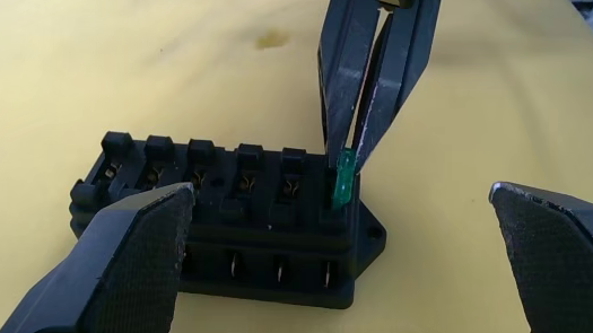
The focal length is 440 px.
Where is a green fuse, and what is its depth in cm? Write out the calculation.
Pixel: (347, 161)
Endpoints: (340, 208), (349, 150)
Span in pixels = √((349 - 340)² + (208 - 150)²) = 59 px
True span ≈ 1.8 cm
Distance = focal length × true span / span in pixels = 440 × 1.8 / 59 = 13.4 cm
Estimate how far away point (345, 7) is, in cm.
14.3
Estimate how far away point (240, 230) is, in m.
0.131
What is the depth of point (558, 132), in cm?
18.7
